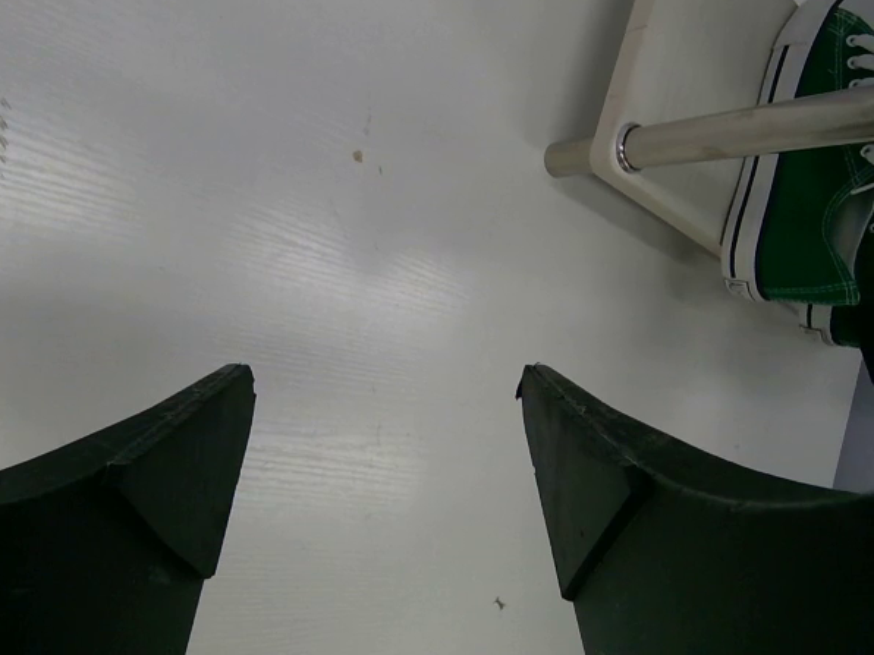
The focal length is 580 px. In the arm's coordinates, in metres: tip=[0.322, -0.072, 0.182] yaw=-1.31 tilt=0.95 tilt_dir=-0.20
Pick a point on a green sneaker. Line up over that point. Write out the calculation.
Green sneaker: pixel (804, 204)
Where the gripper would land: (223, 323)
Offset right in the image ~ 0.360 m
Offset up in the image ~ 0.069 m
Image right, in the arm's axes = (cos(yaw), sin(yaw)) = (cos(-1.31), sin(-1.31)) = (0.258, -0.966)
Image up, in the arm's axes = (-sin(yaw), cos(yaw)) = (0.966, 0.258)
Move = offset right * image right + offset up * image up = 0.360 * (0.258, -0.966) + 0.069 * (0.966, 0.258) = (0.160, -0.330) m
Goal = tip + move = (0.322, -0.072) + (0.160, -0.330) = (0.482, -0.402) m
Distance to move = sqrt(0.160**2 + (-0.330)**2) = 0.367 m
Lined up before the move (within 0.02 m)? 0.367 >= 0.02, so no
